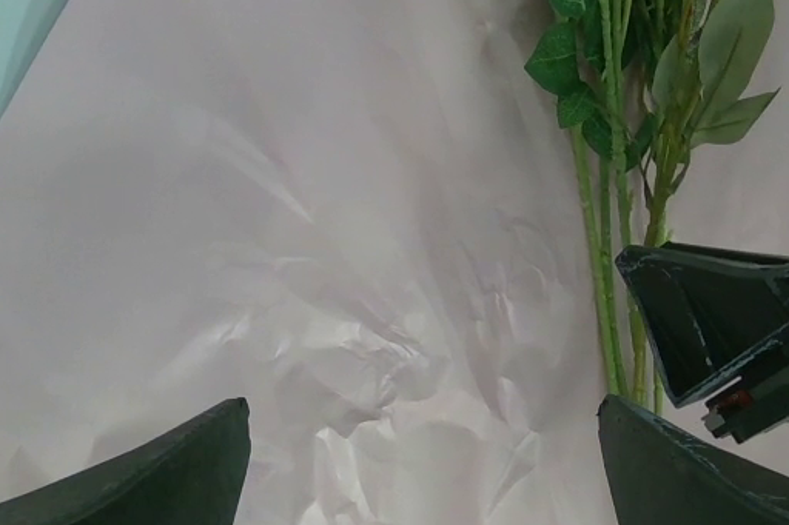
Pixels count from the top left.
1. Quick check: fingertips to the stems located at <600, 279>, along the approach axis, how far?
Roughly 147 mm ahead of the tips.
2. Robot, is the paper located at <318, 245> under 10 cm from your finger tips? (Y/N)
N.
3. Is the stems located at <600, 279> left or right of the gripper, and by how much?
Should be 92 mm to the right.
